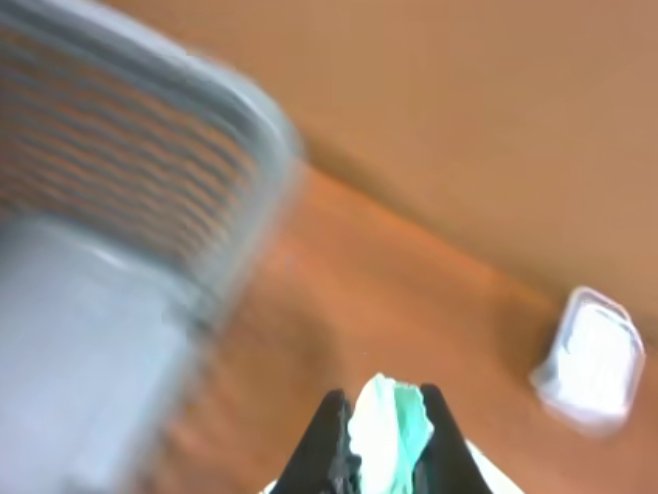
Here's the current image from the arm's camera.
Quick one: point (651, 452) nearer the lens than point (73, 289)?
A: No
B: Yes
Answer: A
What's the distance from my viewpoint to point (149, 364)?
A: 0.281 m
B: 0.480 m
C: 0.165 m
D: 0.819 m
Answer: B
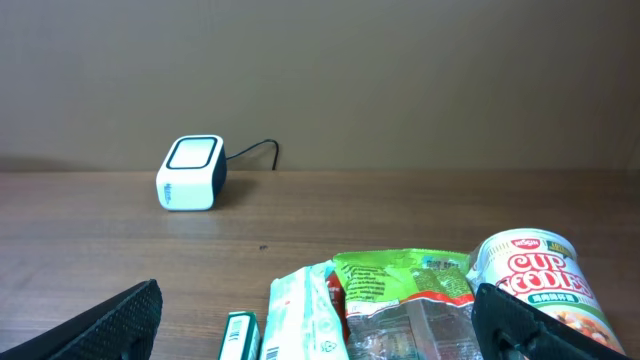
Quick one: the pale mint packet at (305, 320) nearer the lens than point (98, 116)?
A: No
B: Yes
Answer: B
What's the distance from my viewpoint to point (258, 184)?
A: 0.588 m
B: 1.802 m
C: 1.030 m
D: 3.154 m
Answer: A
